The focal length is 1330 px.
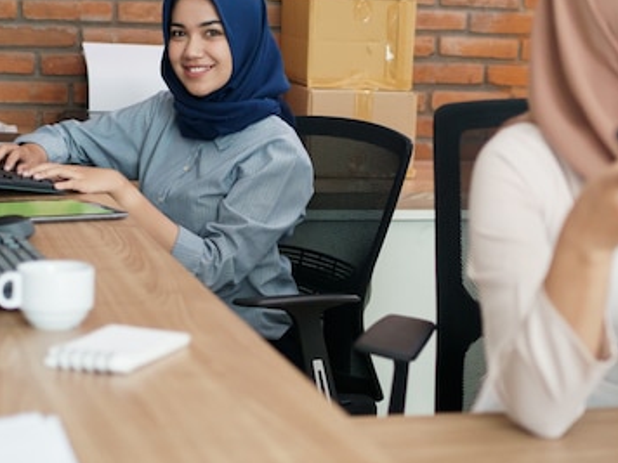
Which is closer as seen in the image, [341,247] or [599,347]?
[599,347]

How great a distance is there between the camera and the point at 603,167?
4.87 ft

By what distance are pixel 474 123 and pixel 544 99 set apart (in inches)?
20.9

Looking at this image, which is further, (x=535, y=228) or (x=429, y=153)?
(x=429, y=153)

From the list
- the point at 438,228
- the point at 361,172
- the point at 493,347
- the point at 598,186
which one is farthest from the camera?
the point at 361,172

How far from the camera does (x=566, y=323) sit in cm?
129

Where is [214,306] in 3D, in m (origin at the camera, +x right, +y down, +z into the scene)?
(-0.11, 0.09, 1.56)

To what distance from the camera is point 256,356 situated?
1.33 metres

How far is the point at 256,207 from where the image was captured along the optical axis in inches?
101

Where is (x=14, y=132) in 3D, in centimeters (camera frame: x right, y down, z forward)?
(-73, -25, 330)

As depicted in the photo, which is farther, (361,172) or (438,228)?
(361,172)

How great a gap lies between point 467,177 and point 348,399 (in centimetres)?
56

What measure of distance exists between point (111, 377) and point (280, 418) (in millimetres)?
212

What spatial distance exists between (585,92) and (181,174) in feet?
4.70

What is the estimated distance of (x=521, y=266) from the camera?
1.42m

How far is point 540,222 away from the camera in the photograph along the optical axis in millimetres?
1468

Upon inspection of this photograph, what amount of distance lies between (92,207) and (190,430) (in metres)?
1.22

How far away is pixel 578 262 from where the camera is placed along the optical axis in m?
1.26

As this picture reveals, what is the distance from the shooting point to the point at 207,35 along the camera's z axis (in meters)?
2.81

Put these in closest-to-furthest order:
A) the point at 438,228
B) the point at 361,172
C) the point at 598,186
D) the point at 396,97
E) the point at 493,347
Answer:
the point at 598,186
the point at 493,347
the point at 438,228
the point at 361,172
the point at 396,97

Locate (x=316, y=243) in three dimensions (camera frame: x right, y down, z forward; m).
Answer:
(0.02, 0.02, 2.62)

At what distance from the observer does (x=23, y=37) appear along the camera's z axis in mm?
3649

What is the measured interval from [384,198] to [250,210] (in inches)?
10.7
